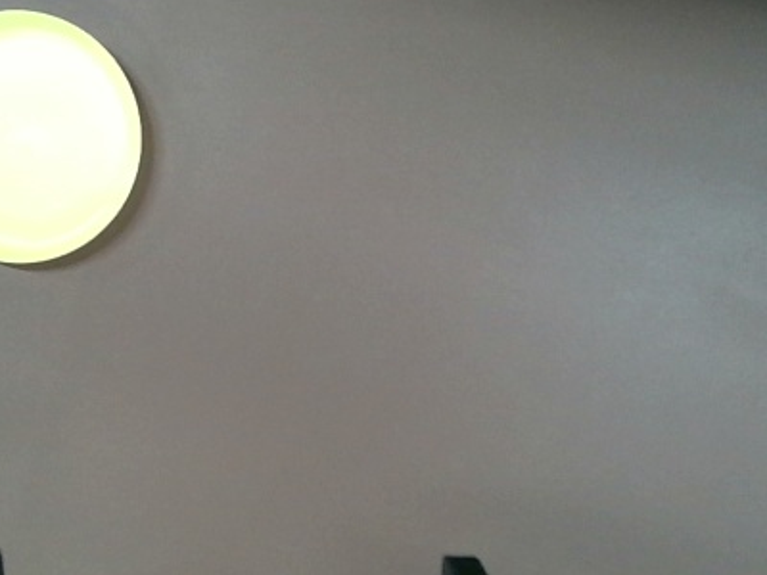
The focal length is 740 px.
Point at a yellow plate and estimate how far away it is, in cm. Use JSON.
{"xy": [18, 114], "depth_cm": 55.9}
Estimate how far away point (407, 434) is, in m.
0.57
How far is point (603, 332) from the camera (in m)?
0.56
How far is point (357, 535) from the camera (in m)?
0.58
